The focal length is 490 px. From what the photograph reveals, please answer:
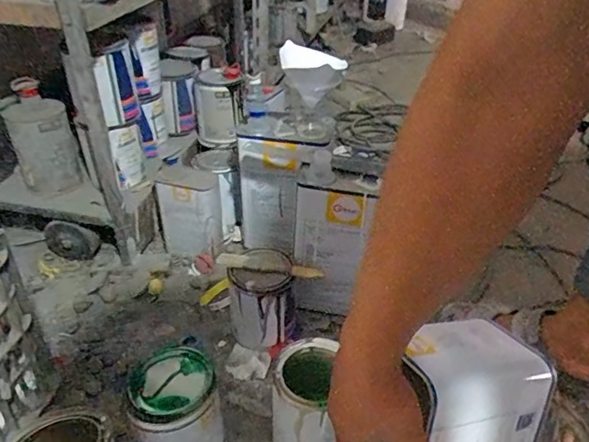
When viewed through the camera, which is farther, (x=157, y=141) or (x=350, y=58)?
(x=350, y=58)

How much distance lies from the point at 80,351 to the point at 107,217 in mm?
231

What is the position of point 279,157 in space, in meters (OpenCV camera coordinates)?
(-0.026, -0.107, 0.840)

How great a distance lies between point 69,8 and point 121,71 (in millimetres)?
233

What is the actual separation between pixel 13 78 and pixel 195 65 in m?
0.433

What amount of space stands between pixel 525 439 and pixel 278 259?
0.425 m

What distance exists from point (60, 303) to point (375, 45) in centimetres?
173.3

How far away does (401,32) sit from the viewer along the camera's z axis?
228.0 cm

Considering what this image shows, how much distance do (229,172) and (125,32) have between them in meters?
0.303

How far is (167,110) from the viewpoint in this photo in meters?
1.071

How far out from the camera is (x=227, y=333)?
0.828m

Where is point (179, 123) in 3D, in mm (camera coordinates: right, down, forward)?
(-258, -219, 1120)

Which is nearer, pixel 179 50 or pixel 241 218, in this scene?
pixel 241 218

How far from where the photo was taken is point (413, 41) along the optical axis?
7.539ft

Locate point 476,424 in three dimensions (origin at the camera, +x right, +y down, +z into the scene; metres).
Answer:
(0.156, 0.174, 0.417)

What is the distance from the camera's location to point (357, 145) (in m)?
1.407

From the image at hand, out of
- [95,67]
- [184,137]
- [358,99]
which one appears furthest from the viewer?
[358,99]

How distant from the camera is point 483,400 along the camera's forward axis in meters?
0.414

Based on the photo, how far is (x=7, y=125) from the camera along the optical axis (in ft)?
2.769

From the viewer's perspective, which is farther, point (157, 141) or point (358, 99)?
point (358, 99)

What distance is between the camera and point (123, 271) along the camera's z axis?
0.936 metres

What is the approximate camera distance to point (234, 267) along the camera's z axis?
0.771 m

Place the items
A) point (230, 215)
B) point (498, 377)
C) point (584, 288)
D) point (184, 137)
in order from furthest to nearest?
point (184, 137)
point (230, 215)
point (584, 288)
point (498, 377)
